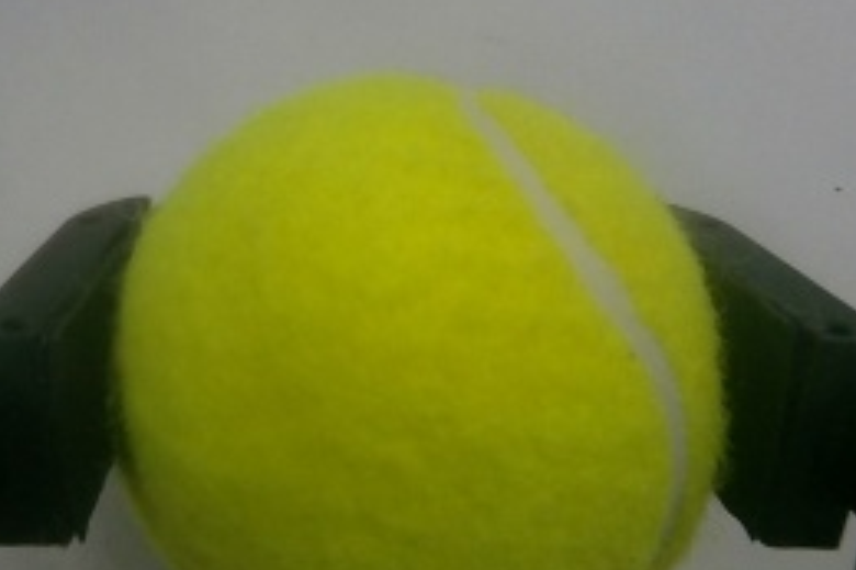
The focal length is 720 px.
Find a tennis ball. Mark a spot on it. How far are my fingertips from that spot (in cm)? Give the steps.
Where the fingertips would meet: at (381, 236), depth ≈ 11.2 cm
Tennis ball: at (416, 360), depth ≈ 5.6 cm
Forward = object depth − fingertip depth = 5.6 − 11.2 = -5.6 cm
Right of the fingertips ≈ -0.2 cm
Down from the fingertips ≈ 0.6 cm
Total distance = √(forward² + right² + down²) = √((-5.6)² + (-0.2)² + 0.6²) = 5.6 cm
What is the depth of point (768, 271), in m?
0.077
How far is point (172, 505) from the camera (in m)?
0.064
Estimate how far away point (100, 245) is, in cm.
8.0
